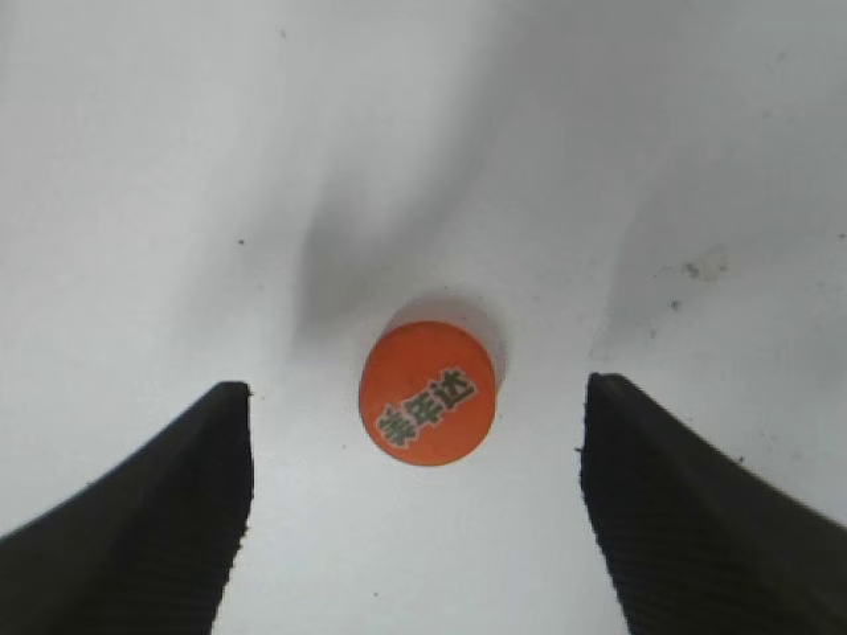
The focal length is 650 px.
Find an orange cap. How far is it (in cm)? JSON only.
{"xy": [428, 390], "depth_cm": 12.6}
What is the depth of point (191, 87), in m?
0.128
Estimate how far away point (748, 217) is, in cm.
12.8
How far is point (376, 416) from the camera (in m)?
0.129
